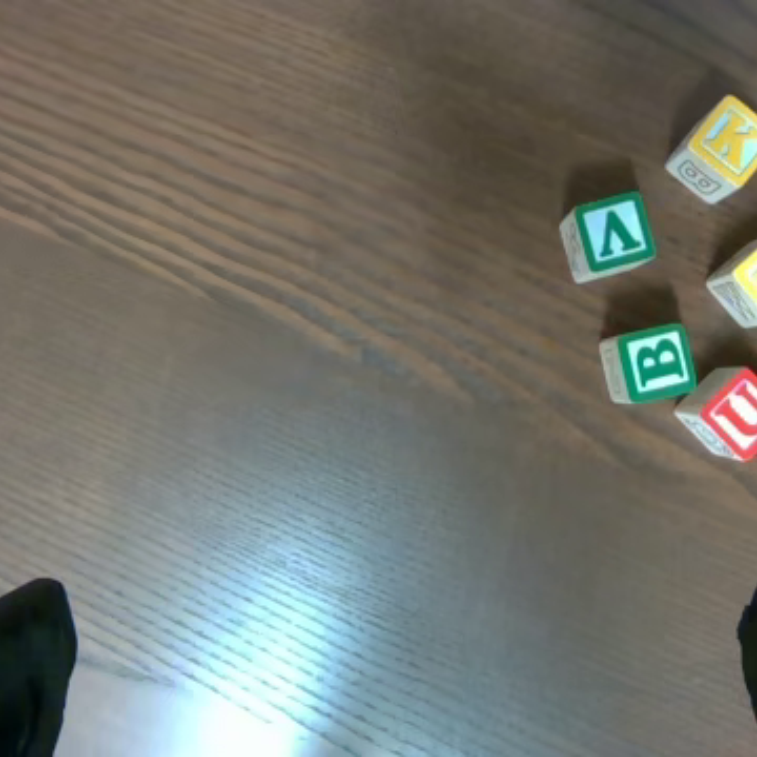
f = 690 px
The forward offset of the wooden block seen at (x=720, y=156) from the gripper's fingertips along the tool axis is 23.8 centimeters.
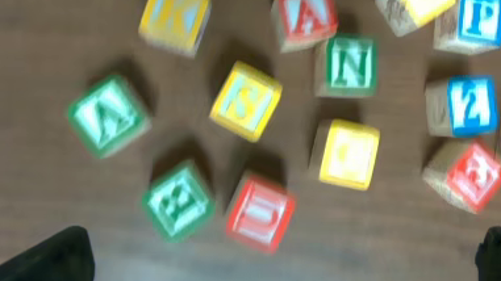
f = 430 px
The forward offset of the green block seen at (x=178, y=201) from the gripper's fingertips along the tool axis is 10.8 centimeters.
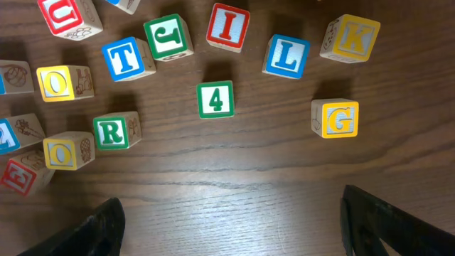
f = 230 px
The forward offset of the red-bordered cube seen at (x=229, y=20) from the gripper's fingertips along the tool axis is 12.8 centimeters.
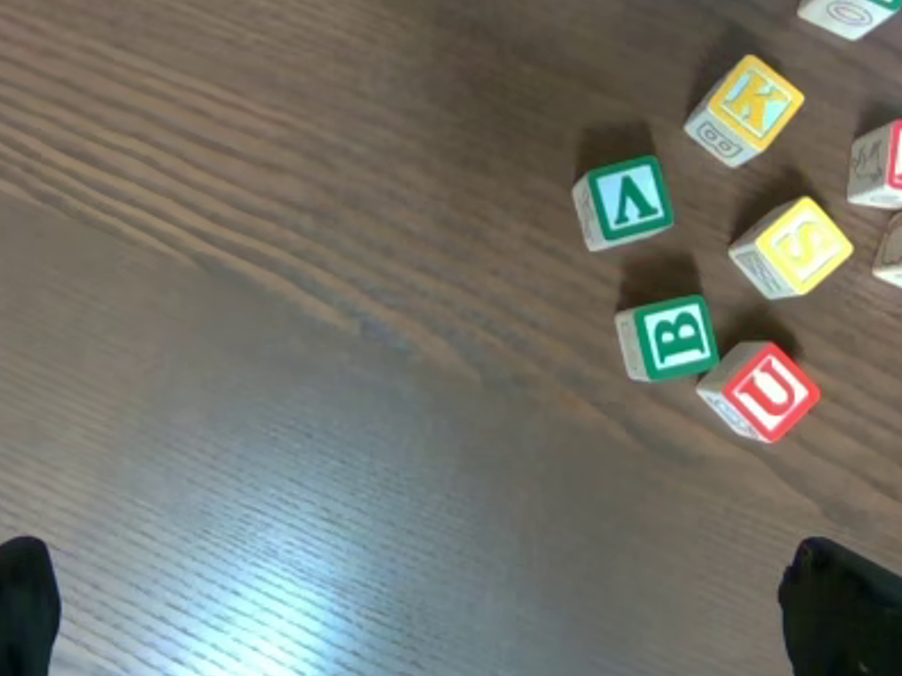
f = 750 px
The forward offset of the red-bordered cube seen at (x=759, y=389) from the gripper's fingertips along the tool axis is 18.6 centimeters.
